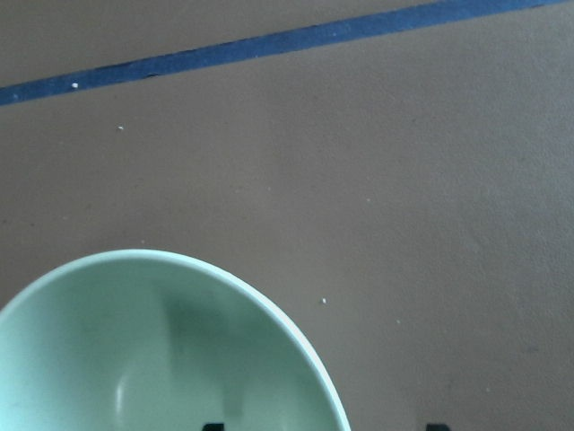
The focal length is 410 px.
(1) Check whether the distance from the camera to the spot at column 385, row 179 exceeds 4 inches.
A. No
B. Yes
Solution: B. Yes
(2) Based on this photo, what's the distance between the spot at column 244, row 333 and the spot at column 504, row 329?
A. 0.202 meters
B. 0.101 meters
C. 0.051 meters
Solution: B. 0.101 meters
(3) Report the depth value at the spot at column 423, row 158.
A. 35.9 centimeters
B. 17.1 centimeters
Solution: B. 17.1 centimeters
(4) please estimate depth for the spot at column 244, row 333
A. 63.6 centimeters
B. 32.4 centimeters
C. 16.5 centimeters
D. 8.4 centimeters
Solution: C. 16.5 centimeters
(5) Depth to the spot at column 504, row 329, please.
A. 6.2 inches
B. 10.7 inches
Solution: A. 6.2 inches
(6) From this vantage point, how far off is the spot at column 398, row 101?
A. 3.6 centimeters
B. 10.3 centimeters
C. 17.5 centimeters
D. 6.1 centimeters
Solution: C. 17.5 centimeters
